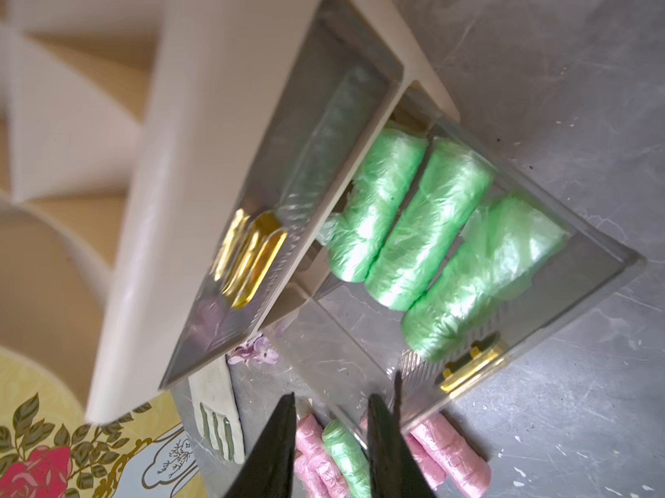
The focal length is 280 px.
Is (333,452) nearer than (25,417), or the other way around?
(333,452)

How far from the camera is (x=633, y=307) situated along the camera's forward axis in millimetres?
226

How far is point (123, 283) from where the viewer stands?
0.287ft

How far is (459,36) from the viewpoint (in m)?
0.252

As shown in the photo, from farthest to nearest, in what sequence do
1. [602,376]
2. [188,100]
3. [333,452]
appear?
[333,452], [602,376], [188,100]

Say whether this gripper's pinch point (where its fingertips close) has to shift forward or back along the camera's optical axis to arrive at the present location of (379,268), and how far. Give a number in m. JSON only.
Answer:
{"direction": "forward", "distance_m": 0.098}

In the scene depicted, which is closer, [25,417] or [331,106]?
[331,106]

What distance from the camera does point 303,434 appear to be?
390mm

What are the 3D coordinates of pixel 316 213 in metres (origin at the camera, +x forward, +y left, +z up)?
(0.155, 0.009, 0.018)

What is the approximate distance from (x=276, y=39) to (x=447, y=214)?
132 mm

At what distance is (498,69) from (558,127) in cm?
6.6

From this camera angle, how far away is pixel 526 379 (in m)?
0.271

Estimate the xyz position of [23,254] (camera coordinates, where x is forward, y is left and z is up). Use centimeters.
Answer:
(16.2, 18.5, -0.3)

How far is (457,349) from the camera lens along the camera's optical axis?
0.176 meters

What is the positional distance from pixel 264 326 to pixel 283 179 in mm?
143

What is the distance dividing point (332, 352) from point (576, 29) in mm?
375

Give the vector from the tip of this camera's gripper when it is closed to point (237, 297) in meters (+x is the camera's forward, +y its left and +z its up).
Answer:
(0.037, 0.043, 0.030)

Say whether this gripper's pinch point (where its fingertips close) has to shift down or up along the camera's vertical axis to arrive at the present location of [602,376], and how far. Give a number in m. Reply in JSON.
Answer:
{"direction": "down", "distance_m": 0.049}

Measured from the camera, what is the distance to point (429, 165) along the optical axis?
16.7 cm

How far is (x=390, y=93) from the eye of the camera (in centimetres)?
12.6

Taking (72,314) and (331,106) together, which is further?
(72,314)

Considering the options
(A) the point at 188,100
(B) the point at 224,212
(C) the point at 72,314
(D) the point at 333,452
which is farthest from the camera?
(D) the point at 333,452

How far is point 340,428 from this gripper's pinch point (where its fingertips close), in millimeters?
328

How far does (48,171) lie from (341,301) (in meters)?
0.301

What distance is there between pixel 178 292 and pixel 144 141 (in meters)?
0.057

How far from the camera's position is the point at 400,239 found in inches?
7.21

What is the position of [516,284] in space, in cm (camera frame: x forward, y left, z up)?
(14.9, -9.6, -1.7)
